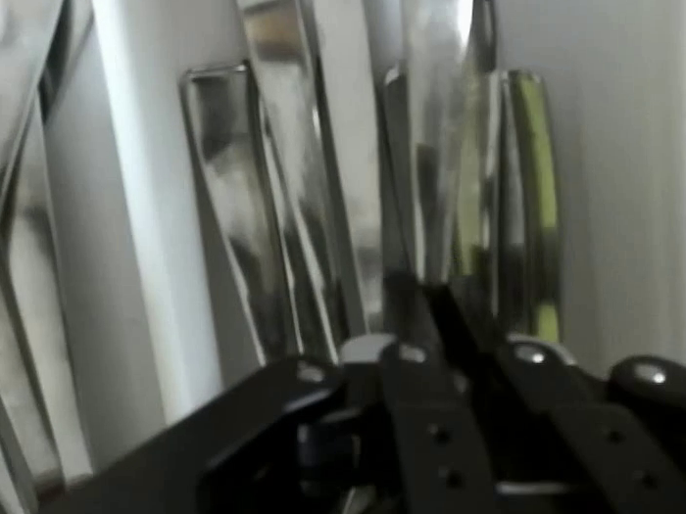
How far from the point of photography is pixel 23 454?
0.185 m

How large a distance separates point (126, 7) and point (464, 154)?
0.284 ft

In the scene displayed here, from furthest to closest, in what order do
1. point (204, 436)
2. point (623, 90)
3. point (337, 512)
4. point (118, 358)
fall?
point (118, 358) → point (623, 90) → point (337, 512) → point (204, 436)

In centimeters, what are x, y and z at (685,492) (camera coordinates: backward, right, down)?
(-8.9, 4.1, 2.8)

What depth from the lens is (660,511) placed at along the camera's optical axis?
8.5 cm

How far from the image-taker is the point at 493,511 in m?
0.083

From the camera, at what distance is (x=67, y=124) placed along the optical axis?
0.179m

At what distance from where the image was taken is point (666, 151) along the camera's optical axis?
0.533 ft

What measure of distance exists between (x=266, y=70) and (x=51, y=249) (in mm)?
71

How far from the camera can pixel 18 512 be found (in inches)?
7.37

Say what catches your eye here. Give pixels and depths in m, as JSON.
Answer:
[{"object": "spoon", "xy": [436, 37], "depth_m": 0.171}]

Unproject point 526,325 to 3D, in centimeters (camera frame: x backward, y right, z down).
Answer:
(-18.7, 4.6, 1.7)

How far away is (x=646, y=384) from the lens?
120 millimetres

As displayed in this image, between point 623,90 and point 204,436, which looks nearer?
point 204,436

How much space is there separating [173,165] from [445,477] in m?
0.110

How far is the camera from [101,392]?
0.621ft

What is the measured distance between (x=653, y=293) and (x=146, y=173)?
12.0cm

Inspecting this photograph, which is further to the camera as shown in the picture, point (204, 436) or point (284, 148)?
point (284, 148)
